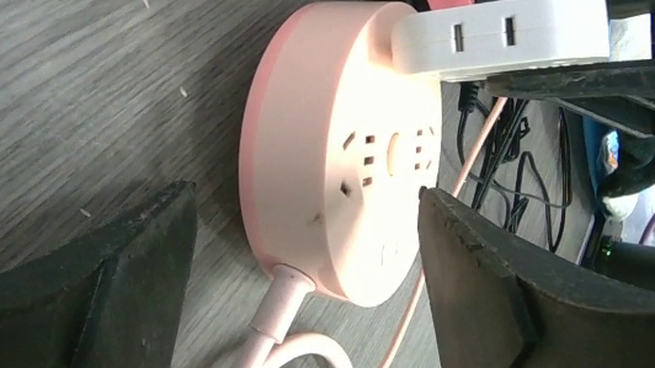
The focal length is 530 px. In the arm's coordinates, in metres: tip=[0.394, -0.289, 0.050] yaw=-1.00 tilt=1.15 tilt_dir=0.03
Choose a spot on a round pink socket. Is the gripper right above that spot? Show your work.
Round pink socket: pixel (335, 161)
Where the gripper would land: (304, 190)
Error right in the picture ≈ -0.005 m (measured in the arm's xy plane; from this camera angle, the point appears right of the landing spot)
Error up in the picture ≈ 0.008 m
Picture right, in the arm's axes = (cos(yaw), sin(yaw)) = (cos(-1.00), sin(-1.00)) = (0.540, -0.841)
Picture up, in the arm's axes = (-sin(yaw), cos(yaw)) = (0.841, 0.540)
Move = error right · picture right + error up · picture up = -0.005 · (0.540, -0.841) + 0.008 · (0.841, 0.540) = (0.004, 0.009) m
Target = tip + move = (0.394, -0.289) + (0.004, 0.009) = (0.398, -0.280) m
Distance to move = √(0.004² + 0.009²) = 0.010 m
Lined up (within 0.02 m)? 0.010 < 0.02, so yes
